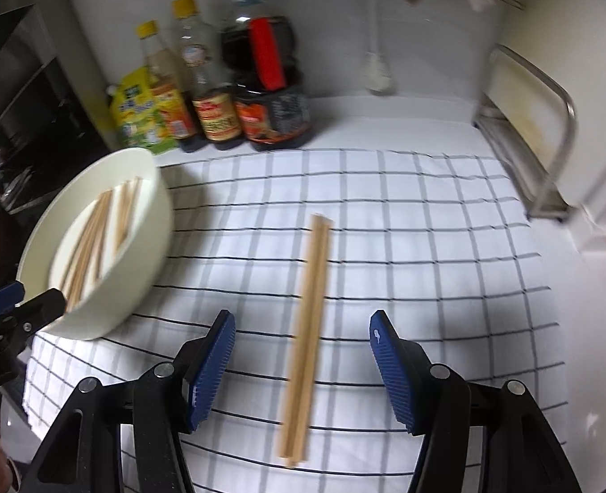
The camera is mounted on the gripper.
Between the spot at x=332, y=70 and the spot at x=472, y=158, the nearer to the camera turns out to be the spot at x=472, y=158.
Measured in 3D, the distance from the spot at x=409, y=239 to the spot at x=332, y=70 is 286 mm.
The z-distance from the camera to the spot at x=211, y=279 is 277 mm.
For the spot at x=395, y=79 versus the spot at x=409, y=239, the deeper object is the spot at x=395, y=79.
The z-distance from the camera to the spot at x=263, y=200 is 330 mm.
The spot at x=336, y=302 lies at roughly 245 mm from the camera.
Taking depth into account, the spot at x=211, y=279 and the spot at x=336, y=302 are 131 mm apart.
